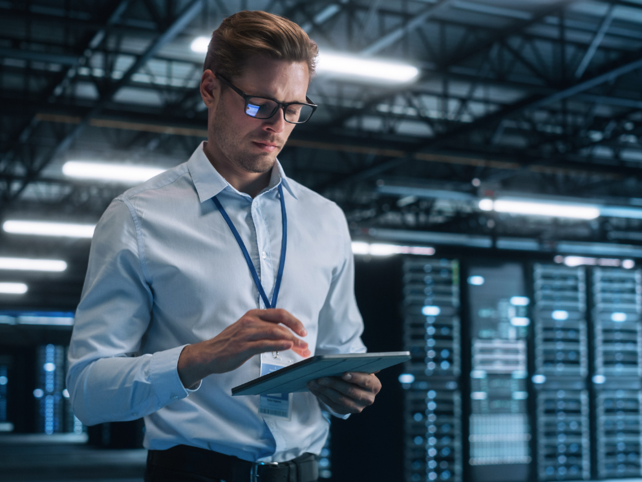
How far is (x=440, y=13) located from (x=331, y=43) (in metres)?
2.00

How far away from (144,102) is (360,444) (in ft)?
25.6

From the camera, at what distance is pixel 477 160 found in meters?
14.2

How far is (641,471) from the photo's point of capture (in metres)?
7.33

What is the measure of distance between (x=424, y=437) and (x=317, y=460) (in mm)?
5369

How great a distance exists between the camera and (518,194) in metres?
10.5

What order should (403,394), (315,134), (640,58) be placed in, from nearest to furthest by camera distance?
(403,394) → (640,58) → (315,134)

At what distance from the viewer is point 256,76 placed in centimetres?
122

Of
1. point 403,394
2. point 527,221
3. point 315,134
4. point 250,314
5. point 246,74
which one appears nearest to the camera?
point 250,314

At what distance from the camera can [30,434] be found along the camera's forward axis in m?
21.5

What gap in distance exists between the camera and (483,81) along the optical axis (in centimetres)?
930

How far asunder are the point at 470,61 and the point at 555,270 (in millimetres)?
4518

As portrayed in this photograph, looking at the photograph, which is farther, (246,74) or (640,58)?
(640,58)

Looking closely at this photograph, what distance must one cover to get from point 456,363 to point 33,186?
43.4ft

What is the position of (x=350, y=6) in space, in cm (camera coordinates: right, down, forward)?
(33, -266, 790)

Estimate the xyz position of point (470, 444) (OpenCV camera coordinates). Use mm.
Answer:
(1423, 1926, 6638)

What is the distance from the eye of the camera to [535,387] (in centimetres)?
702

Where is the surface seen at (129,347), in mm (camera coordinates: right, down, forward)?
(-332, 184, 1205)

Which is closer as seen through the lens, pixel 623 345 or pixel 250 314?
pixel 250 314

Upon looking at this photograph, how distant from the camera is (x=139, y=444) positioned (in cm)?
1421

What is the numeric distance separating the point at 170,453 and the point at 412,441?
5.52 meters

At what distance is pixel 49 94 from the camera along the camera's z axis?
10.3 m

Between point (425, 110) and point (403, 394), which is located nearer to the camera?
point (403, 394)
